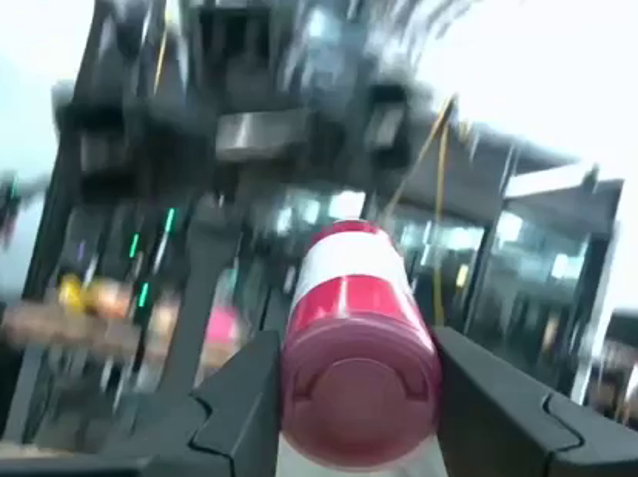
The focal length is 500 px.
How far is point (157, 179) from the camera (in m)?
0.25
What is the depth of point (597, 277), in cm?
394.5
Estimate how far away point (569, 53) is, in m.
3.41
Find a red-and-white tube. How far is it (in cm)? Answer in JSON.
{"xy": [359, 354], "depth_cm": 9.1}
